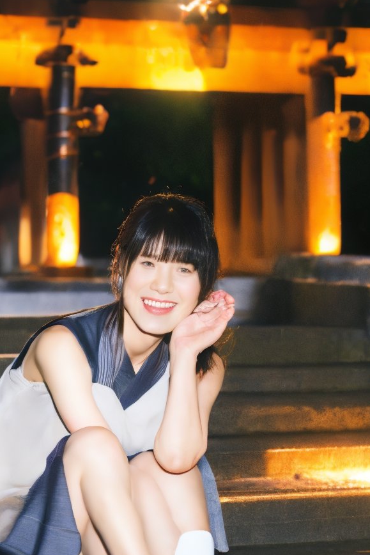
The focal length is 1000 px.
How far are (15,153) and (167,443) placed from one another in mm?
13177

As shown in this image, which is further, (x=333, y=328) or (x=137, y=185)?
(x=137, y=185)

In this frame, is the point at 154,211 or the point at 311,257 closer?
the point at 154,211

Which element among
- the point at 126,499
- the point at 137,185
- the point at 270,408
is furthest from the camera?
the point at 137,185

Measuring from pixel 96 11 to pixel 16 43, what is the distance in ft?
2.55

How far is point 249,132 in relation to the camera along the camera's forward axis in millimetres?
10144

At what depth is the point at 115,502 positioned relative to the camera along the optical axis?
2343 mm

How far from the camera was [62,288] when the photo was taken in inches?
286

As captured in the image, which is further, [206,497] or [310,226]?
[310,226]

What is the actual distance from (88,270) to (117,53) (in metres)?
1.93

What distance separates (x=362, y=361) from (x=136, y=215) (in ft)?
8.75

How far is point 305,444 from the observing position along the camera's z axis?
13.2 ft

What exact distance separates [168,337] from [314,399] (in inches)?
68.1

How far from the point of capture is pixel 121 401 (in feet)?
8.93

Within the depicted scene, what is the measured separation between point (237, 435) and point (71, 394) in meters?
1.78

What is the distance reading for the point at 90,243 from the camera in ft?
52.1

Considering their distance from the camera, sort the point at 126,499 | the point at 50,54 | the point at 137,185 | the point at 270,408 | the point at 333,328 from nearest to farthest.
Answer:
1. the point at 126,499
2. the point at 270,408
3. the point at 333,328
4. the point at 50,54
5. the point at 137,185

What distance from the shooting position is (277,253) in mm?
9677

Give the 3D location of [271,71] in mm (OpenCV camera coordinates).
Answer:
(762, -1818, 8844)

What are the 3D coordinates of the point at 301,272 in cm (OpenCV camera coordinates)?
(76, -3, 657)

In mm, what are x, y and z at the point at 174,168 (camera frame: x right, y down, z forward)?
(-169, -1703, 15656)

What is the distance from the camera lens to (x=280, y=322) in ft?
22.2

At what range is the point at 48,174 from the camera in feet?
28.3
